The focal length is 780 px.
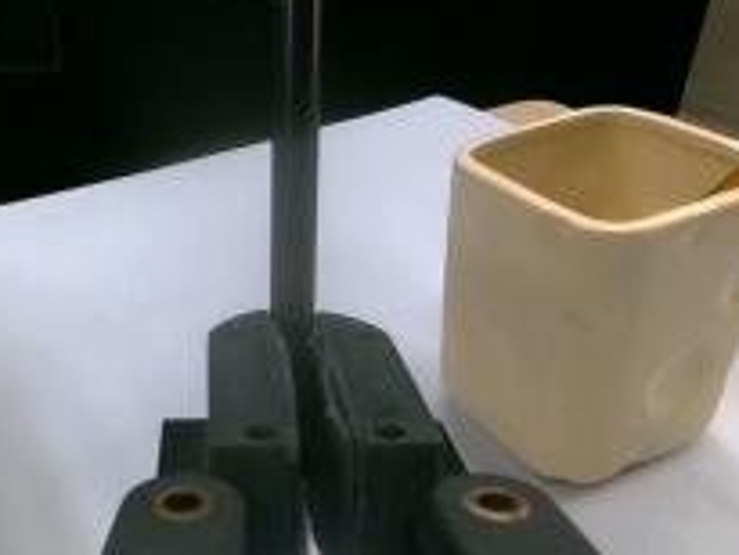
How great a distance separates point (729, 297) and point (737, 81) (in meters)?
1.504

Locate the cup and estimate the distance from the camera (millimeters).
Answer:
(589, 286), 251 millimeters

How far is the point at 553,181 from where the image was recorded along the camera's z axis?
1.050 feet

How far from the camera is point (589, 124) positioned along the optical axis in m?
0.313

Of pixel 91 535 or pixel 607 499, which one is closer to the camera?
pixel 91 535

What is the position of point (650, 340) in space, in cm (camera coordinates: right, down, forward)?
(8.6, 2.0, 26.3)

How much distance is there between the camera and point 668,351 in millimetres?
270

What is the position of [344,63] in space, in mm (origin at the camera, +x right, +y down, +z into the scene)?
(-37, -274, 1037)

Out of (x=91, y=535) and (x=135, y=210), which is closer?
(x=91, y=535)

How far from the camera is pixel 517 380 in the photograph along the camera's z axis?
0.288 meters

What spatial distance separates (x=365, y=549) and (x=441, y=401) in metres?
0.267

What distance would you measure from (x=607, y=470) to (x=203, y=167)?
0.367 m

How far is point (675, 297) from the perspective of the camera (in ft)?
0.849

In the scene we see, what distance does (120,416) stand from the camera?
1.084ft

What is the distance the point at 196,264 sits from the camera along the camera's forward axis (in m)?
0.442

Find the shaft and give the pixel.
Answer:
(290, 171)

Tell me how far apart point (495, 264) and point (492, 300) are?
0.046ft

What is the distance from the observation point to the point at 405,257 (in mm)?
445

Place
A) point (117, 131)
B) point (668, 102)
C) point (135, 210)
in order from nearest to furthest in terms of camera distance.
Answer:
point (135, 210), point (117, 131), point (668, 102)
